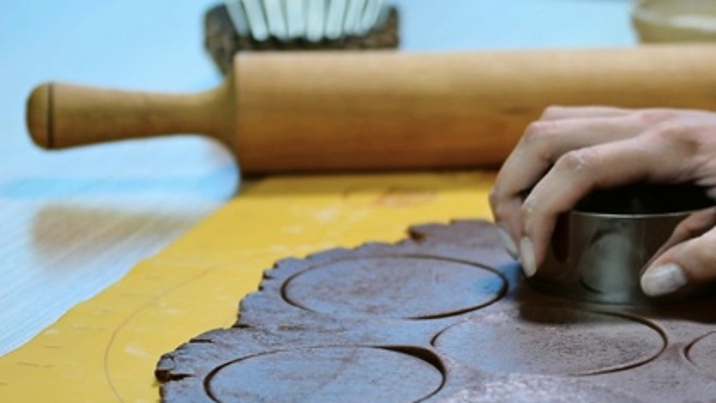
**If I'm looking through this camera, how far away is the round cookie cutter @ column 615, row 240?**
33.1 inches

**the depth at the cocoa colored dough @ column 624, row 379?**
30.9 inches

**the depth at the wooden rolling pin @ column 482, row 102?**
41.5 inches

